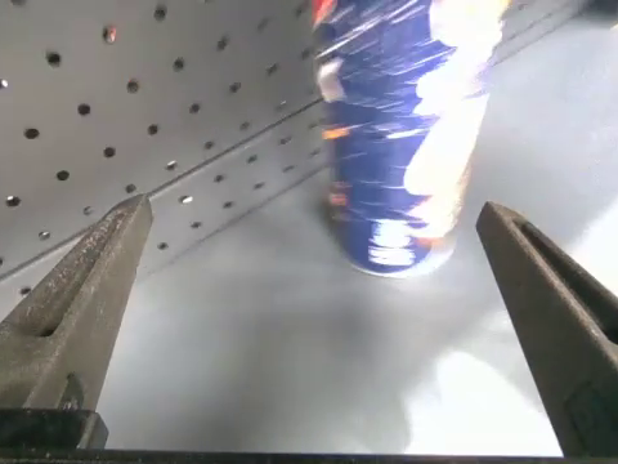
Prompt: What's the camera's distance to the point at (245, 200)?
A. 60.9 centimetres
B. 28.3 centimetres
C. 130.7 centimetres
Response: B

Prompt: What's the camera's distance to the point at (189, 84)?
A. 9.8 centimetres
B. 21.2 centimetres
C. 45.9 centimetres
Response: B

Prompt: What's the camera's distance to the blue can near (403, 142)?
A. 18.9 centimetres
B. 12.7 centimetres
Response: A

